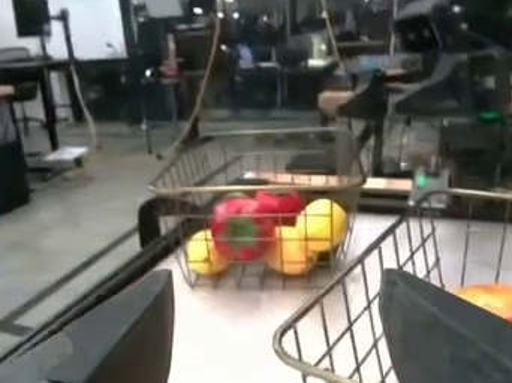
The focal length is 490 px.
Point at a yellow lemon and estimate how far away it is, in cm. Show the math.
Pixel: (208, 264)
Opposite edges: (193, 237), (214, 274)
Apparent size = sqrt((214 - 193)^2 + (274 - 237)^2) = 43 px
Actual size: about 4.9 cm
Distance = focal length * actual size / apparent size = 490 * 4.9 / 43 = 55.8 cm
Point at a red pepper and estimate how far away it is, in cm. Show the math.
Pixel: (243, 226)
Opposite edges: (242, 196), (242, 259)
Apparent size = 259 - 196 = 63 px
Actual size: about 6.6 cm
Distance = focal length * actual size / apparent size = 490 * 6.6 / 63 = 51.3 cm
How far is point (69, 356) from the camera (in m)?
0.067
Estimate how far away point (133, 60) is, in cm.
480.2
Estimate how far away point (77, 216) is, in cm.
323.7
